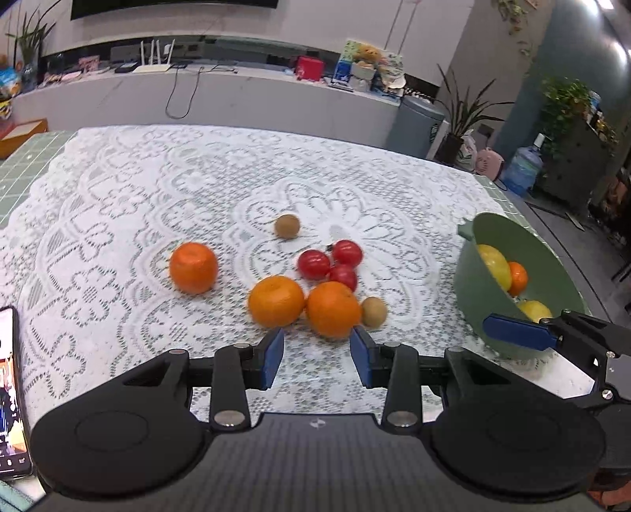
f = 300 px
Prompt: Tell me if the orange at pixel 277,299 would slide into a 7 cm opening without touching the sides.
(1) Yes (2) No
Response: (1) Yes

Prompt: Camera-to-potted plant at pixel 465,114 range?
(1) 82.5 cm (2) 163.9 cm (3) 20.9 cm (4) 41.5 cm
Response: (2) 163.9 cm

Prompt: Of the red tomato at pixel 314,264 and the orange at pixel 277,299, which is a longer way from the camera?
(1) the orange (2) the red tomato
Response: (2) the red tomato

Prompt: Any idea how wide the red tomato at pixel 314,264 is?
(1) 4.7 cm (2) 2.0 cm (3) 3.1 cm
Response: (3) 3.1 cm

Prompt: How far away from the viewer does the grey bin at pixel 417,123 sit?
(1) 544.1 cm (2) 68.8 cm (3) 273.1 cm (4) 137.1 cm
Response: (4) 137.1 cm

